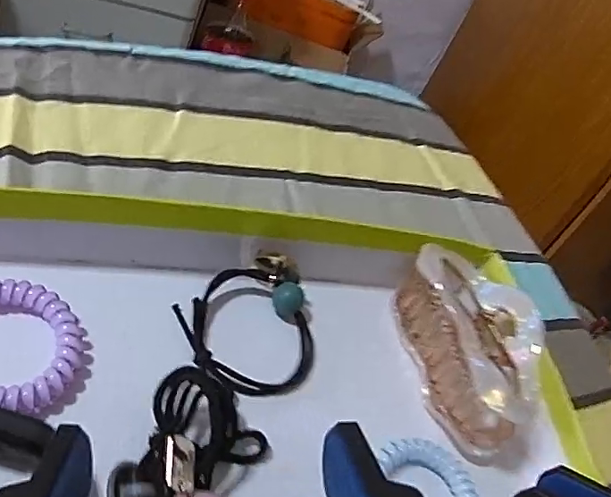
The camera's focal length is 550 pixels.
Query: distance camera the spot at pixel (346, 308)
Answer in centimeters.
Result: 23.7 centimeters
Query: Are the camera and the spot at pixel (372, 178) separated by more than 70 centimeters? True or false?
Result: false
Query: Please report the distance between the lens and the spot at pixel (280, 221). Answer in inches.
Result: 8.4 inches
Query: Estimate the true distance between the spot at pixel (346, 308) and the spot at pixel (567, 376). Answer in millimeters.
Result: 145 millimeters
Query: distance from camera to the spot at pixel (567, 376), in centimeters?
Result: 27.9 centimeters
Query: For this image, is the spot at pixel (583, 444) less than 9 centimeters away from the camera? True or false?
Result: false
